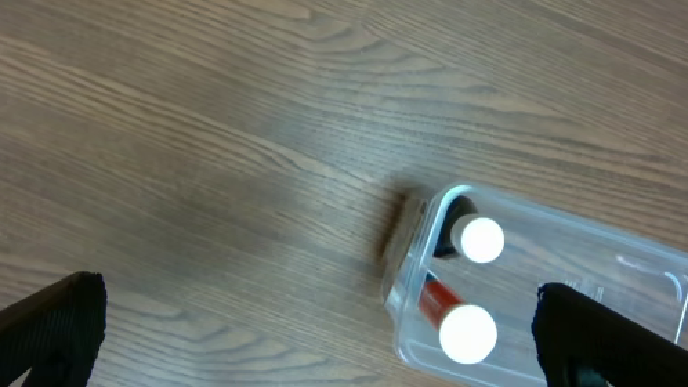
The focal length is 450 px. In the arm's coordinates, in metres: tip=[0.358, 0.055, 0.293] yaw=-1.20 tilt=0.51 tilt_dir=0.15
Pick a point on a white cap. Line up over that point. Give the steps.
White cap: at (469, 329)
Spot straight below the gripper: (275, 192)
Gap right in the image ≈ 0.111 m
Gap up in the image ≈ -0.070 m
Image right, in the arm's axes = (cos(yaw), sin(yaw)) = (cos(-1.20), sin(-1.20)) = (0.362, -0.932)
Image up, in the arm's axes = (-sin(yaw), cos(yaw)) = (0.932, 0.362)
Move = gap right · image right + gap up · image up = 0.111 · (0.362, -0.932) + (-0.070) · (0.932, 0.362) = (-0.025, -0.129) m
Goal = tip + move = (0.358, 0.055) + (-0.025, -0.129) = (0.333, -0.074) m
Distance to move = √((-0.025)² + (-0.129)²) = 0.131 m
Lined up before moving (within 0.02 m)? 0.131 ≥ 0.02, so no
